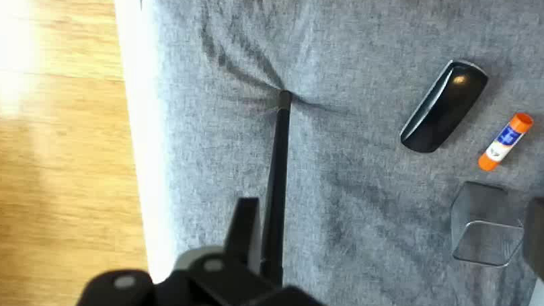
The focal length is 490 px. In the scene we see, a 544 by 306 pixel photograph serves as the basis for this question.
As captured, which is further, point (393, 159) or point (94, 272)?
point (94, 272)

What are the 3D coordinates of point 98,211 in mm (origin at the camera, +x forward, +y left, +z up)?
(1512, 518, -176)

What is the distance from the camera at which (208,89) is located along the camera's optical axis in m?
0.786

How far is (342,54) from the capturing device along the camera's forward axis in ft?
2.354

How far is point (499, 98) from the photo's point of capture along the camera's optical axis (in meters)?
0.720

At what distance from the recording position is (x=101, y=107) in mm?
1358

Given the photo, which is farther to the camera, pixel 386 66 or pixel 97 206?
pixel 97 206

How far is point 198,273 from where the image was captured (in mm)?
112

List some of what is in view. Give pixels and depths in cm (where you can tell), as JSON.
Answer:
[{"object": "glue stick", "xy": [506, 140], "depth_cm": 72.3}, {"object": "black case", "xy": [445, 106], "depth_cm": 70.2}, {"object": "clear cup", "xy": [486, 222]}]

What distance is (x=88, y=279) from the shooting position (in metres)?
1.633

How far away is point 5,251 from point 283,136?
50.28 inches

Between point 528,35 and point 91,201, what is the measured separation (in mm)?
1254

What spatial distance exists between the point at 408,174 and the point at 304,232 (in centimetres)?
21.1

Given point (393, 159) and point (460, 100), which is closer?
point (460, 100)

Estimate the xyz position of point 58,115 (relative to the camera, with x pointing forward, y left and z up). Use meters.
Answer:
(1.381, 0.577, 0.102)

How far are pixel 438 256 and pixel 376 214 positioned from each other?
0.145m

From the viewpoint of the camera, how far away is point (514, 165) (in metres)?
0.772

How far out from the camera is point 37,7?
1.254 meters
